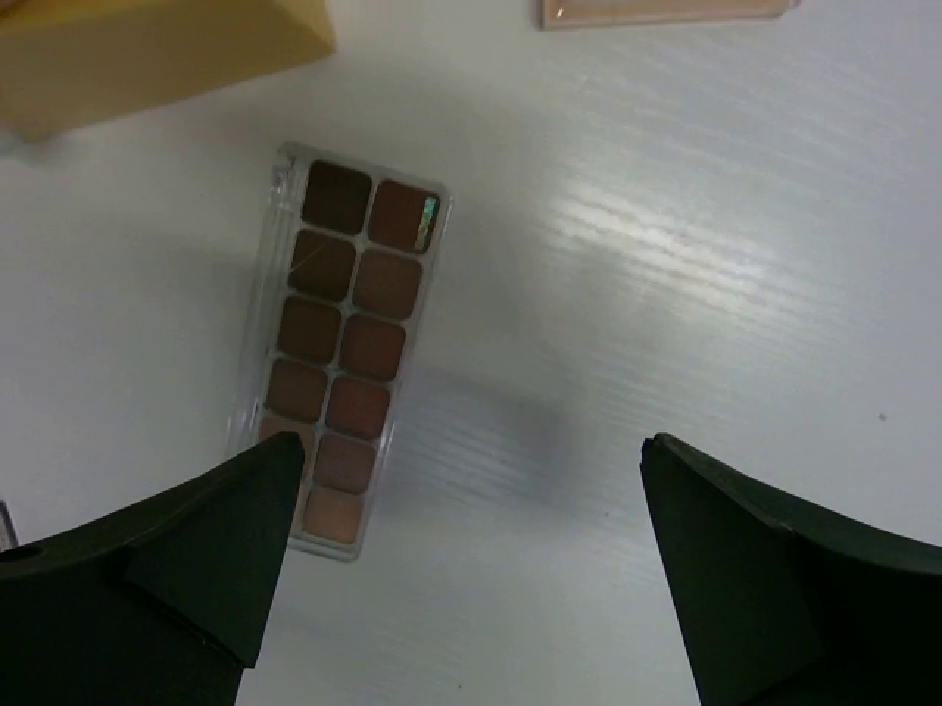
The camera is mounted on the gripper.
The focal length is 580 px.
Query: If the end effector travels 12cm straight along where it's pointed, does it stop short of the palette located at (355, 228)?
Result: no
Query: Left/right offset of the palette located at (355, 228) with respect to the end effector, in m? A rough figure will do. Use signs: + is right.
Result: -0.03
